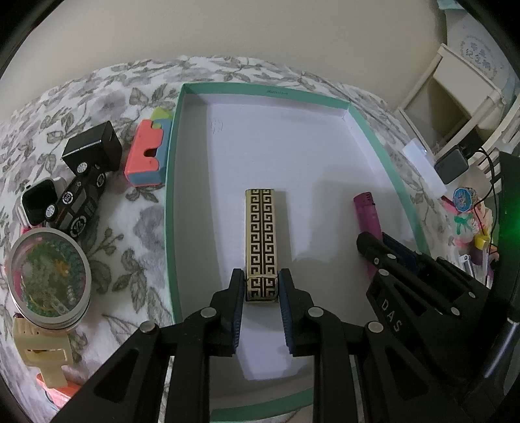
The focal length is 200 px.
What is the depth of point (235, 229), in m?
0.149
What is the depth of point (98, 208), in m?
0.132
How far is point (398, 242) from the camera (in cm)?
14.1
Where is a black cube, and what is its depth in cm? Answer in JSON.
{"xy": [94, 150], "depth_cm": 11.6}
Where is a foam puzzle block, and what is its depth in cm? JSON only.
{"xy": [148, 156], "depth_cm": 14.3}
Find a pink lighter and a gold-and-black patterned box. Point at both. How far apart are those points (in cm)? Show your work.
Pink lighter: at (367, 215), depth ≈ 16.3 cm
Gold-and-black patterned box: at (262, 234), depth ≈ 13.3 cm
Difference in the image plane ≈ 9.8 cm
Depth difference = 16.3 − 13.3 = 3.0 cm
Distance = √(difference in the image plane² + depth difference²) = √(9.8² + 3.0²) = 10.2 cm
